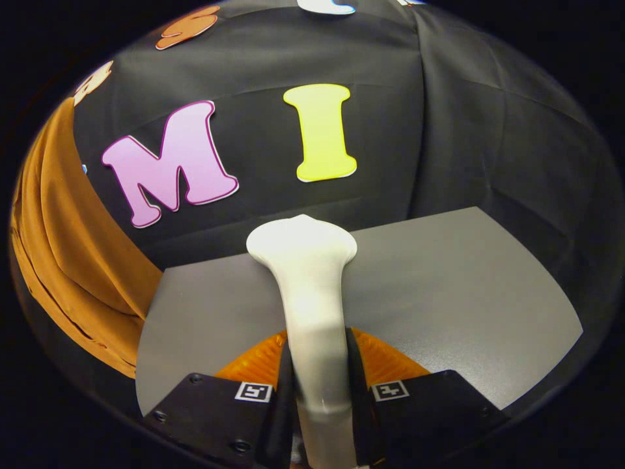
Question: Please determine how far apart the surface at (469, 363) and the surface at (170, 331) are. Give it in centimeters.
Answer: Looks like 29.2 centimeters.

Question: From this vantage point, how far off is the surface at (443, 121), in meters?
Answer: Somewhere near 0.477 meters.

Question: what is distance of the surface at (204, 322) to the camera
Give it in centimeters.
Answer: Around 18.6 centimeters.

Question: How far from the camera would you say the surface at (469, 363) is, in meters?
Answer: Roughly 0.099 meters.

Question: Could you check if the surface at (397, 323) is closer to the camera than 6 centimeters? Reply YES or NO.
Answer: NO

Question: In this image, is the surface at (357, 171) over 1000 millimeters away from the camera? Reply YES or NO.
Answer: NO

